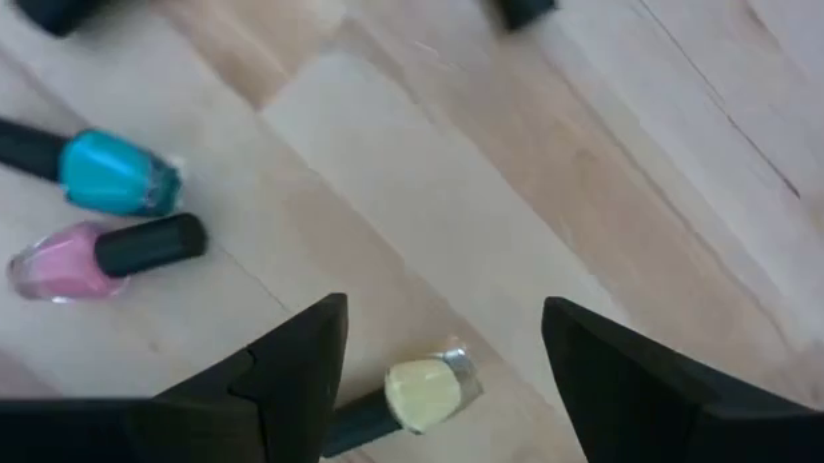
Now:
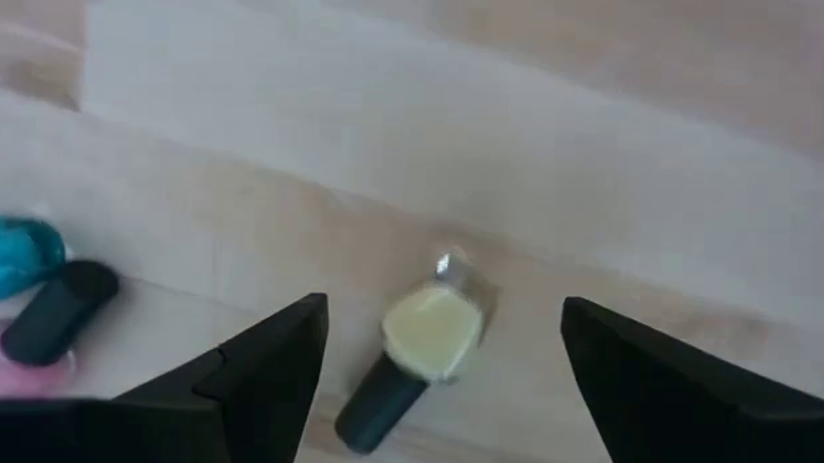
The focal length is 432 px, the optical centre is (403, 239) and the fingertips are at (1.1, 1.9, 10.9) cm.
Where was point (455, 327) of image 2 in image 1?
[441, 399]
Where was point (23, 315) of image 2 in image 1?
[121, 232]
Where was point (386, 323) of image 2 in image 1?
[395, 374]
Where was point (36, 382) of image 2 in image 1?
[97, 285]
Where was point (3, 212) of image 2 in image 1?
[149, 148]
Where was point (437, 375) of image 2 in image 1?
[410, 425]
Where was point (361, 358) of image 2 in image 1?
[356, 385]
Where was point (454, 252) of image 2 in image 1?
[459, 345]
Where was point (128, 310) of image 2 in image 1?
[199, 265]
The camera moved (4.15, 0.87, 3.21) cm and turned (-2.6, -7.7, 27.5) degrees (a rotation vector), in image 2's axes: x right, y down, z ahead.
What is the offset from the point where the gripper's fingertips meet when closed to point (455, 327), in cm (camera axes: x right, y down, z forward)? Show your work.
Same point in image 1: (441, 399)
Lens distortion: small
With the camera's turn undone = (441, 399) rotated by (2.6, 7.7, -27.5) degrees = (564, 333)
Disparity in x = 564 - 455 = 109 px
Pixels from centre = 564 - 403 = 161 px
Depth = (focal length * move right - pixels from centre * move ahead) / disparity = (432 * 4.15 - 161 * 3.21) / 109 = (1792.8 - 516.81) / 109 = 1275.99 / 109 = 11.7 cm
Right of the camera = (x - centre x) * depth / focal length = (455 - 403) * 11.7 / 432 = 1.4 cm
Down from the camera = (y - centre y) * depth / focal length = (327 - 239) * 11.7 / 432 = 2.4 cm
From the fingertips = (right, down, depth) - fingertips = (1.4, 2.4, 11.7) - (1.1, 1.9, 10.9) = (0.3, 0.5, 0.8) cm
If I closed now, would that point be between the fingertips? maybe
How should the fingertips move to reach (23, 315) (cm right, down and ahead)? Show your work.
Same point in image 1: (121, 232)
Lens distortion: small
With the camera's turn undone = (121, 232) rotated by (2.6, 7.7, -27.5) degrees = (218, 323)
Disparity in x = 218 - 23 = 195 px
Pixels from centre = 218 - 403 = -185 px
Depth = (focal length * move right - pixels from centre * move ahead) / disparity = (432 * 4.15 - (-185) * 3.21) / 195 = (1792.8 - (-593.85)) / 195 = 2386.65 / 195 = 12.2 cm
Right of the camera: about -10.9 cm
Down from the camera: about 2.2 cm
From the fingertips = (right, down, depth) - fingertips = (-10.9, 2.2, 12.2) - (1.1, 1.9, 10.9) = (-12.0, 0.3, 1.3) cm
If I closed now, would that point be between the fingertips? no
